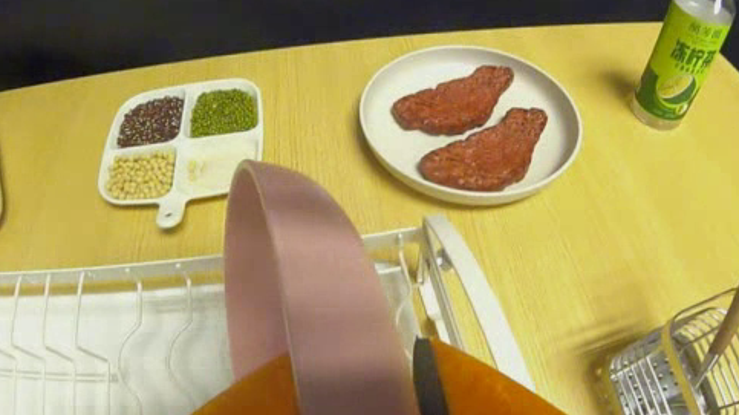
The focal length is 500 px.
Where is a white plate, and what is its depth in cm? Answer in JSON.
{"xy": [415, 72], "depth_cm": 48.3}
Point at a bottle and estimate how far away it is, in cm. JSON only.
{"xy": [701, 14], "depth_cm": 34.7}
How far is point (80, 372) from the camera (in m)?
0.28
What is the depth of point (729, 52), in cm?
78.2
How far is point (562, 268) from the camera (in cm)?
34.7
